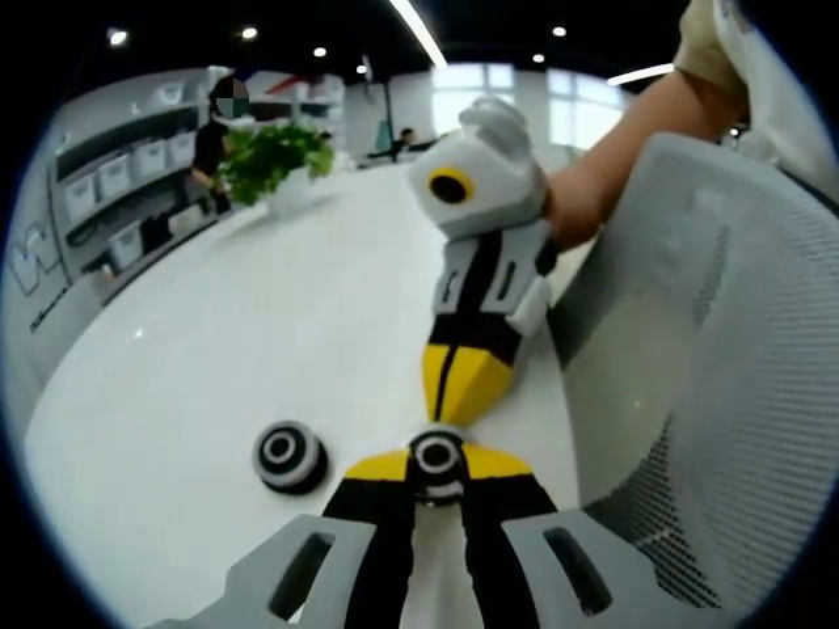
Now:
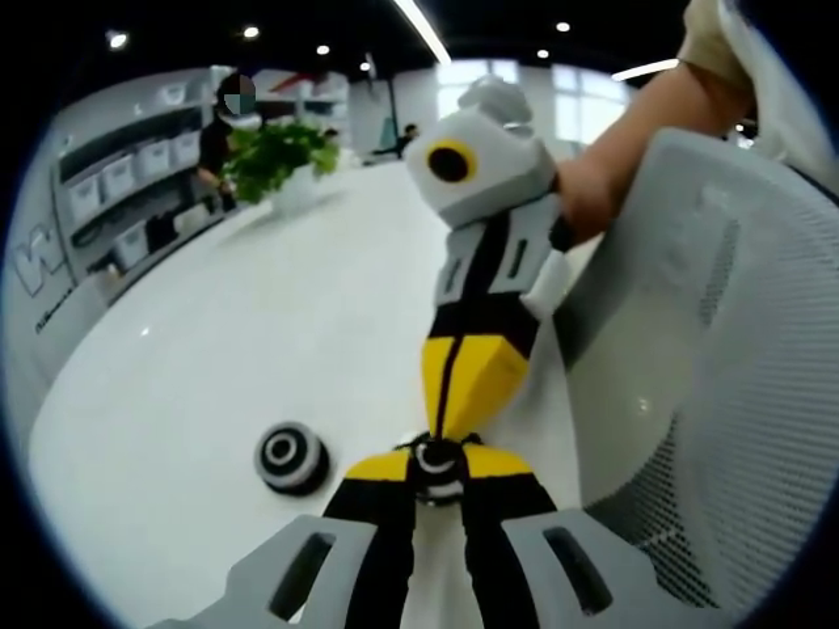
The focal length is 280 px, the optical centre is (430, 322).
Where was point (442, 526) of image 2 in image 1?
[440, 525]
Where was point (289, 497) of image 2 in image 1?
[287, 496]
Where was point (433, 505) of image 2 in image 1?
[432, 505]
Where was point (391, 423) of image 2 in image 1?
[389, 423]
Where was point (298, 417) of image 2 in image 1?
[296, 416]
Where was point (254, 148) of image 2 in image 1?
[251, 150]
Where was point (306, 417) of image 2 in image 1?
[304, 416]
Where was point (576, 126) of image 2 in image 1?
[569, 130]
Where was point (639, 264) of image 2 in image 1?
[632, 266]
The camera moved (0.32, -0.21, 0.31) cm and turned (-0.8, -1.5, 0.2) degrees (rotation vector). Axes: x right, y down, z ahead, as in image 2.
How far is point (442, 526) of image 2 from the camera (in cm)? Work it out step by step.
Same point in image 1: (440, 525)
Lens distortion: too large to triangulate
Estimated depth ≈ 10.9 cm
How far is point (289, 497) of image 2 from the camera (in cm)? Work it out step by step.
Same point in image 1: (287, 496)
Lens distortion: too large to triangulate
Estimated depth ≈ 12.0 cm
